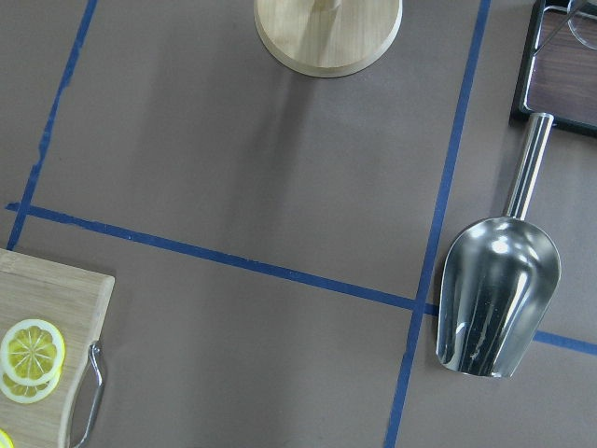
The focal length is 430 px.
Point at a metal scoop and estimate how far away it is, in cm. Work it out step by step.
Location: (500, 279)
Edges: (468, 228), (559, 267)
Size in pixels = sqrt((559 - 468)^2 + (267 - 228)^2) = 99 px
Physical size: about 8.3 cm
Depth = focal length * physical size / size in pixels = 430 * 8.3 / 99 = 36.1 cm
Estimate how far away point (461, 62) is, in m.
0.436
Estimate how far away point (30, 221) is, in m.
0.427
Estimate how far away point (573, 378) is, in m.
0.396
